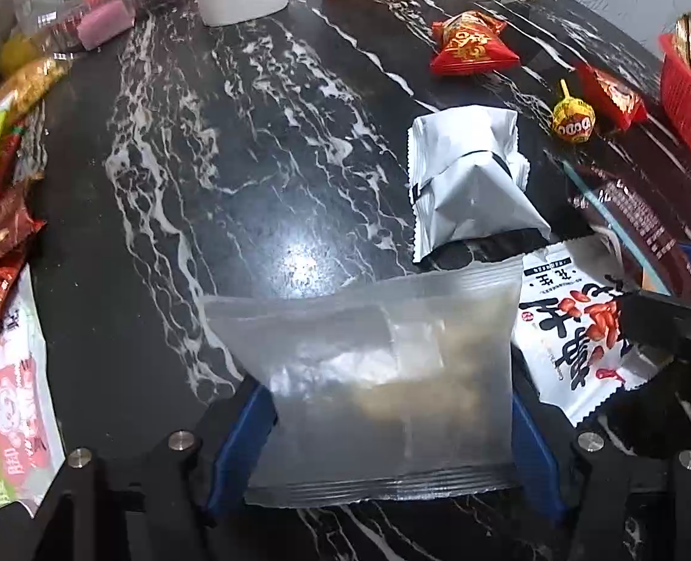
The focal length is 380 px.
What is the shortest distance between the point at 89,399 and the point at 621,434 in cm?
21.3

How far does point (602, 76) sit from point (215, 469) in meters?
0.29

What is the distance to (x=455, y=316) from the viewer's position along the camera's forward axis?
0.338 ft

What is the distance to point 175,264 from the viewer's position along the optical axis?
0.15 meters

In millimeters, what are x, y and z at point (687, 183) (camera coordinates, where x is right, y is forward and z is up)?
(231, 168, 65)

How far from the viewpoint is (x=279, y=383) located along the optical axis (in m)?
0.10

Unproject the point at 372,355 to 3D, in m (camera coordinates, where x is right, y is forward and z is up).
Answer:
(0.007, 0.103, -0.021)

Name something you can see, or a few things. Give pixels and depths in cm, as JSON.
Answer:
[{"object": "black marble table", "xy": [189, 174], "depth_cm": 16.7}, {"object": "white-and-red peanut packet", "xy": [572, 332], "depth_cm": 10.5}, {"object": "translucent frosted snack packet", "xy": [379, 381], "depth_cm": 10.1}, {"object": "silver packet", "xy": [470, 180], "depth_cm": 12.4}]

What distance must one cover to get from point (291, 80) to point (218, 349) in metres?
0.16

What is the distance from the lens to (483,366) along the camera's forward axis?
0.327 ft

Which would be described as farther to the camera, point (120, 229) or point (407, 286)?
point (120, 229)

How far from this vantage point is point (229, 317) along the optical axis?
0.341 feet

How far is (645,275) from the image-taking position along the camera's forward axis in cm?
10.1

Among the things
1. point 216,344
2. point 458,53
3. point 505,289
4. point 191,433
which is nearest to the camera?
point 191,433

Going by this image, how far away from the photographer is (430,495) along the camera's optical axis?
0.10 m

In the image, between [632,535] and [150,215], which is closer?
[632,535]

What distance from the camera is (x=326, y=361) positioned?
10.3cm

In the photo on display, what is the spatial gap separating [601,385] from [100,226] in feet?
0.73
